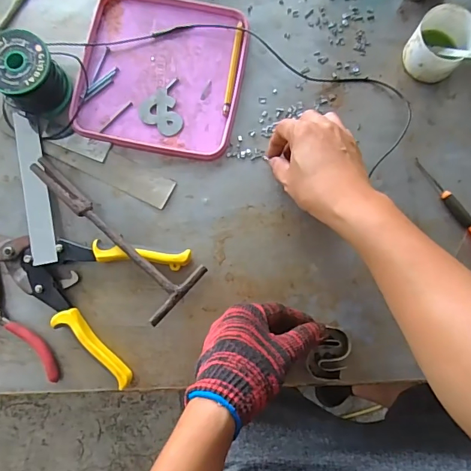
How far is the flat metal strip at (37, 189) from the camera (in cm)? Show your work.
Edge pixels: (24, 117), (45, 263)
Actual size parallel to the image plane ≈ 16.5 cm
Size in the image = √((45 − 24)² + (263 − 117)²) = 148 px
Focal length ≈ 430 px
Distance = focal length × actual size ÷ size in the image = 430 × 16.5 ÷ 148 = 47.9 cm
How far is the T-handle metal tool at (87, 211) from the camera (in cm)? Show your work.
Edge pixels: (34, 163), (180, 300)
Actual size parallel to the image plane ≈ 21.8 cm
Size in the image = √((180 − 34)² + (300 − 163)²) = 200 px
Distance = focal length × actual size ÷ size in the image = 430 × 21.8 ÷ 200 = 46.9 cm
